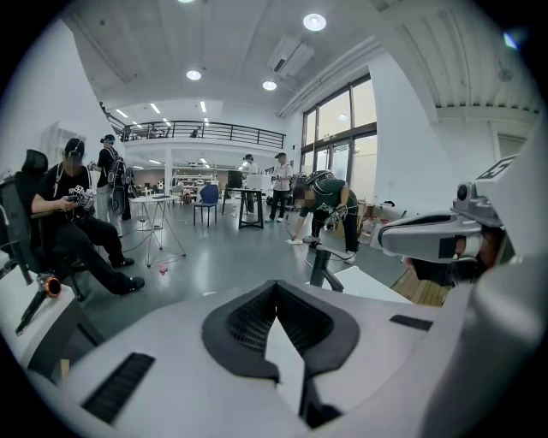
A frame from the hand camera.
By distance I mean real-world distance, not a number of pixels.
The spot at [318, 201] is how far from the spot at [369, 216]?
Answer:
Close to 1.48 m.
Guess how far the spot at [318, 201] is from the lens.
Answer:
It's about 1.57 m away.
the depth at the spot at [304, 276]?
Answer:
The camera is 1.16 m from the spot at [304, 276].
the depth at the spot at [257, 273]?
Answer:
Maybe 1.16 m.
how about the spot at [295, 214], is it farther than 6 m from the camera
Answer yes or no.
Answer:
no
